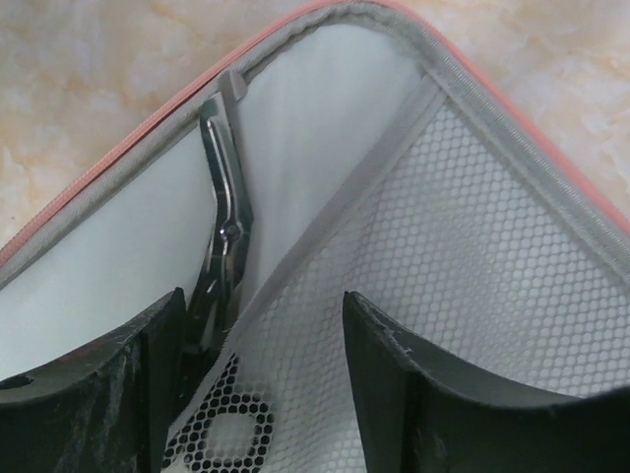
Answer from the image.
(1) Checking: how far is point (x=574, y=44) from point (x=32, y=375) in cm?
Solution: 29.8 cm
(2) Which is the closer of the two, point (x=110, y=408) or point (x=14, y=139)?
Solution: point (x=110, y=408)
(3) If I'm looking through this camera, how far away is point (x=574, y=44) in cm?
Solution: 25.3 cm
(4) Which one is closer up, point (x=376, y=432) or point (x=528, y=106)?
Solution: point (x=376, y=432)
(5) is point (x=134, y=75) behind point (x=32, y=375) depth-wise
Yes or no?
Solution: yes
(6) Give the 3D distance separating point (x=134, y=75) and point (x=528, y=106). Answer in cm.
Solution: 23.5 cm
(7) Quick check: how far is point (x=110, y=408) from point (x=14, y=139) in cm?
Solution: 26.2 cm
